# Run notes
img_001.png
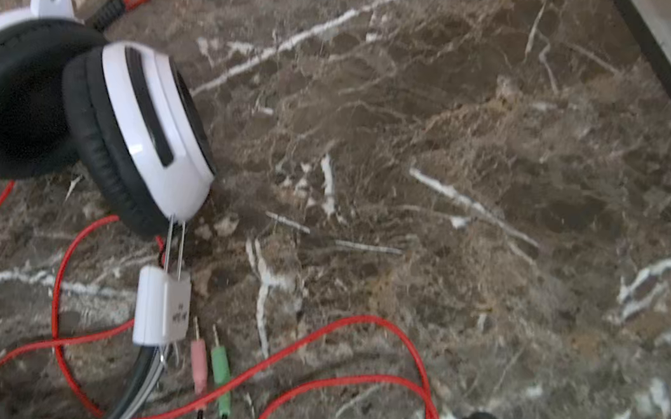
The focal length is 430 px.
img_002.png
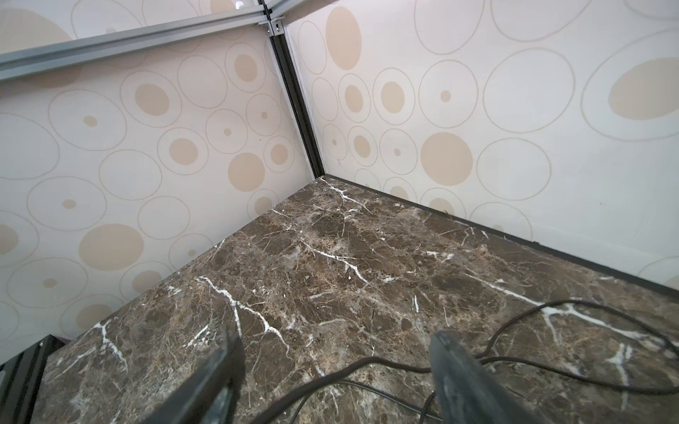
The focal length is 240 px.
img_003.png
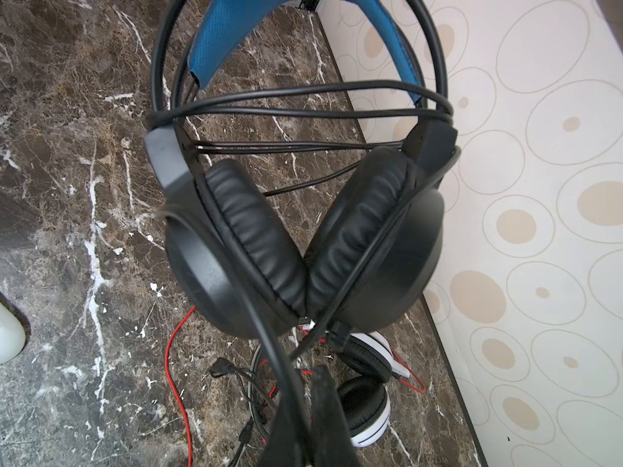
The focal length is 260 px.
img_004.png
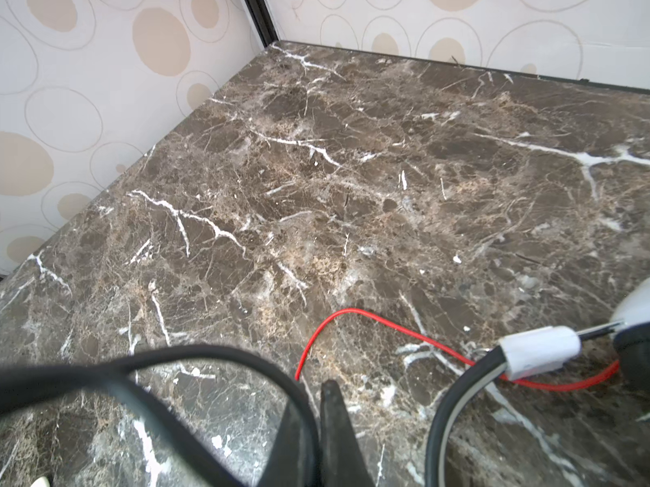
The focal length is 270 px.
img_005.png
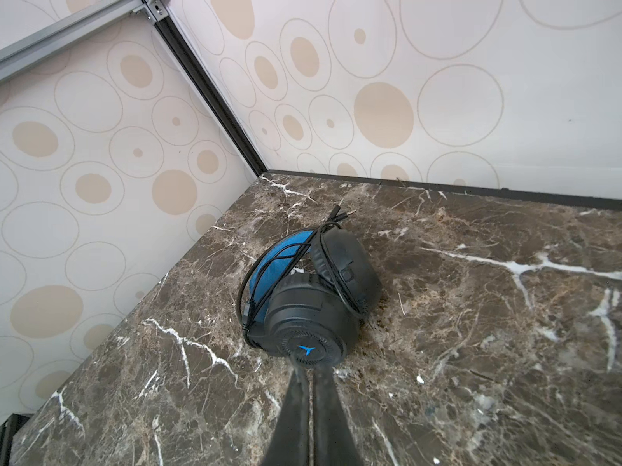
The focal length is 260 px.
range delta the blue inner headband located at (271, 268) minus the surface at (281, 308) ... 14.9 cm
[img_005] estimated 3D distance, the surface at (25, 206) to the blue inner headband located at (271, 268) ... 48.6 cm
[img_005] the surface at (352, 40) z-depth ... 36.1 cm
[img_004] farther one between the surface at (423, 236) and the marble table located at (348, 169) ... The marble table located at (348, 169)
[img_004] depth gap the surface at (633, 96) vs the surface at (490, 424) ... 8.9 cm
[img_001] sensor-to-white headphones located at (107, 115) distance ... 17.5 cm
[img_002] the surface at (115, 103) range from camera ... 47.2 cm
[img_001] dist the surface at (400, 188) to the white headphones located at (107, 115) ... 18.1 cm
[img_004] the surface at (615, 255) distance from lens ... 21.4 cm
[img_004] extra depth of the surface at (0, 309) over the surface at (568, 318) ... 21.3 cm
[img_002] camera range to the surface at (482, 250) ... 39.7 cm
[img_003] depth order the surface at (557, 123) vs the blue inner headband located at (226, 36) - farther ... The surface at (557, 123)
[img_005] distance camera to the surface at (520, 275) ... 26.8 cm
